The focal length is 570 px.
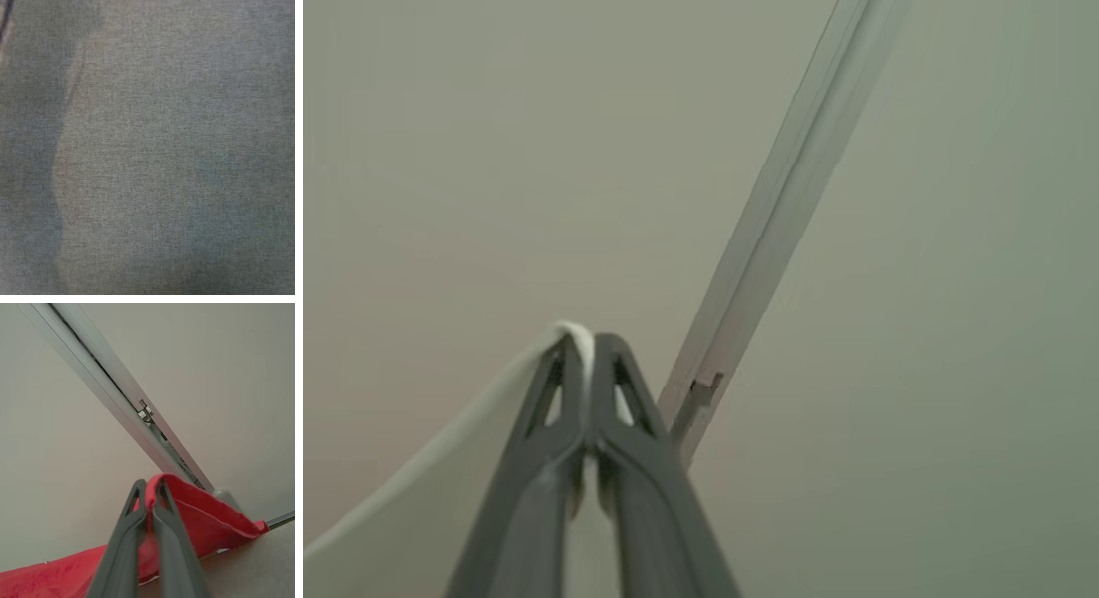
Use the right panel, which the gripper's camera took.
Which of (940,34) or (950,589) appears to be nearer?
(940,34)

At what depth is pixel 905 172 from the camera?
487mm

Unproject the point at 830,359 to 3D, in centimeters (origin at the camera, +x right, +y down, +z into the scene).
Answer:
(10.7, 5.1, 52.3)

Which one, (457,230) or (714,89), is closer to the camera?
(457,230)

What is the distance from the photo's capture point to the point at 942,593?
2.530 ft

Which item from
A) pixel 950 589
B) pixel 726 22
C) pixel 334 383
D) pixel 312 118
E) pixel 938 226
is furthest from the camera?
pixel 950 589

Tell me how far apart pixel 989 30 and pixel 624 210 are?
0.337 metres

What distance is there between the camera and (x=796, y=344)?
0.497 meters

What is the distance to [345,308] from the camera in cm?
29.7

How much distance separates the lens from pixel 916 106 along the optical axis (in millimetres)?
468

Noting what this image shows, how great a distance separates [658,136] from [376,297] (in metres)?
0.198

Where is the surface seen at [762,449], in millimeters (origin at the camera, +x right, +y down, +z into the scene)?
(50, 131, 526)

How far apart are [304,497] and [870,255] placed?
0.450 metres

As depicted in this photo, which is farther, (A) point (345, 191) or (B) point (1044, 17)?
(B) point (1044, 17)

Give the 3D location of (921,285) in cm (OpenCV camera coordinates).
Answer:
(19.0, -1.3, 54.5)

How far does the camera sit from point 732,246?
0.423 meters

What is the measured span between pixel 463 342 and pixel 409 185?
10.4 cm

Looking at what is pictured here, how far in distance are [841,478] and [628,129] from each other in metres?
0.409

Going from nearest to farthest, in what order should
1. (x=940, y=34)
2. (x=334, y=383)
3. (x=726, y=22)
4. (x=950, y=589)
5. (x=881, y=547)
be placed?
(x=334, y=383) → (x=726, y=22) → (x=940, y=34) → (x=881, y=547) → (x=950, y=589)

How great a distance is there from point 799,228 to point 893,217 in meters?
0.096

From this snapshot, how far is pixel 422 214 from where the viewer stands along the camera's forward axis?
0.986 ft

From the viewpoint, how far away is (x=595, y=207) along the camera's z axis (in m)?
0.355

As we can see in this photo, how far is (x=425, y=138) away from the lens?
0.942 ft
